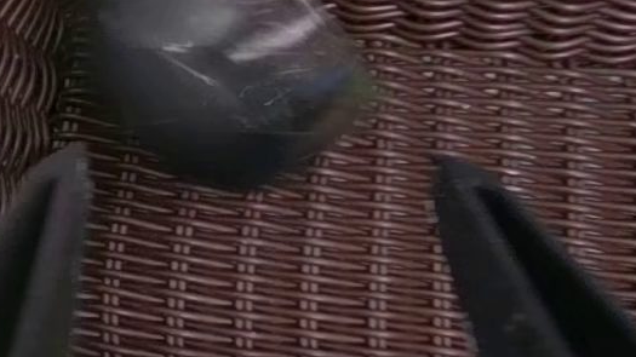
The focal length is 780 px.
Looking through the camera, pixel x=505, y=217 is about 12.6 cm away.
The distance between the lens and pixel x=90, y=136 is 25.2 cm.
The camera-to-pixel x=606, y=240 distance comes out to 27.7 cm.
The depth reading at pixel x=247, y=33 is 20.9 cm.
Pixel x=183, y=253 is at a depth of 25.1 cm.
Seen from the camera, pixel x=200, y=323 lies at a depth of 24.7 cm.
